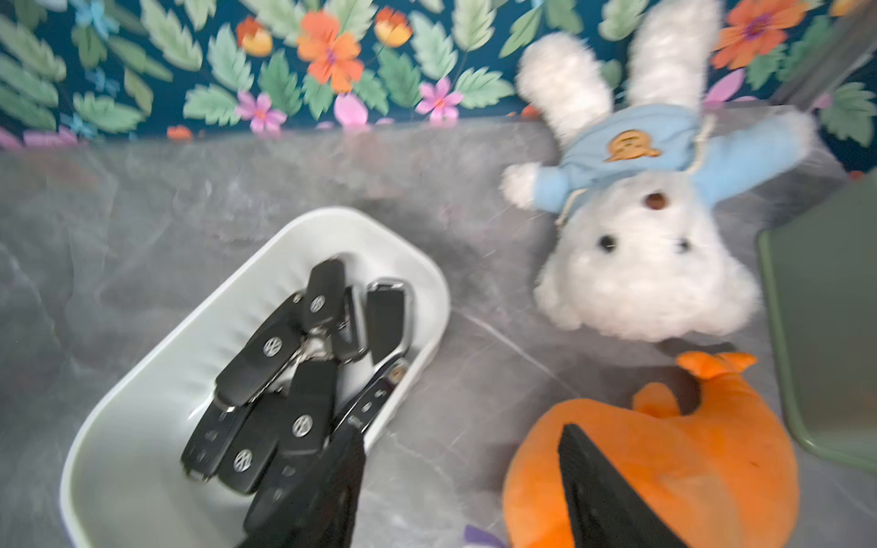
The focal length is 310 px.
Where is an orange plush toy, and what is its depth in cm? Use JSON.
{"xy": [665, 455], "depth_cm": 16.3}
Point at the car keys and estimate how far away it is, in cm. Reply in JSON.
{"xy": [309, 395], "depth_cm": 24.0}
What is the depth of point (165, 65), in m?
0.370
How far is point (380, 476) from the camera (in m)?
0.235
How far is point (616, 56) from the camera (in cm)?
36.4
